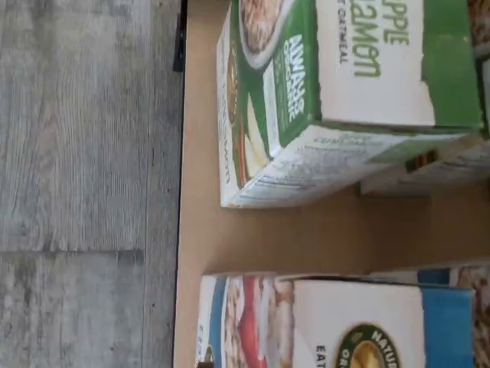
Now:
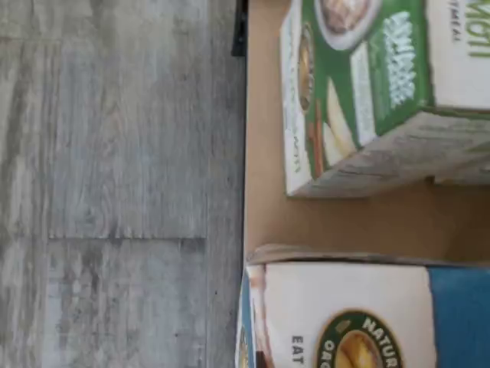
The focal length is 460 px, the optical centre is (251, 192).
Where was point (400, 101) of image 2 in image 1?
[295, 115]
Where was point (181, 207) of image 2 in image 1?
[120, 219]
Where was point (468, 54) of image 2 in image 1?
[354, 73]
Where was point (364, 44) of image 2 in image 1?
[271, 63]
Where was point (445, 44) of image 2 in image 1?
[333, 65]
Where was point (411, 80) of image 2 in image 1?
[302, 97]
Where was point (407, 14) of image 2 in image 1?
[300, 36]
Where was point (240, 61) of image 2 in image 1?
[181, 77]
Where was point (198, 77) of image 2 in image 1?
[140, 91]
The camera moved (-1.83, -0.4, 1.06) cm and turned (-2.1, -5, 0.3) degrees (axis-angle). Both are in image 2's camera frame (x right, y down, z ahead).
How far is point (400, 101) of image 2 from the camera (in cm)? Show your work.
Match in image 1: (295, 115)
Lens distortion: small
With the camera's turn undone = (295, 115) rotated by (2.1, 5, -0.3) degrees = (336, 96)
Shift in x = 336 - 400 = -64 px
Pixels from centre = 336 - 251 = 85 px
Depth = (focal length * move right - pixels from centre * move ahead) / shift = (460 * (-1.83) - 85 * 1.06) / (-64) = (-841.8 - 90.1) / (-64) = -931.9 / (-64) = 14.6 cm
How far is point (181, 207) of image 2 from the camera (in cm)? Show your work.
Match in image 1: (120, 219)
Lens distortion: small
With the camera's turn undone = (120, 219) rotated by (2.1, 5, -0.3) degrees = (163, 202)
Shift in x = 163 - 181 = -18 px
Pixels from centre = 163 - 251 = -88 px
Depth = (focal length * move right - pixels from centre * move ahead) / shift = (460 * (-1.83) - (-88) * 1.06) / (-18) = (-841.8 - (-93.28)) / (-18) = -748.52 / (-18) = 41.6 cm
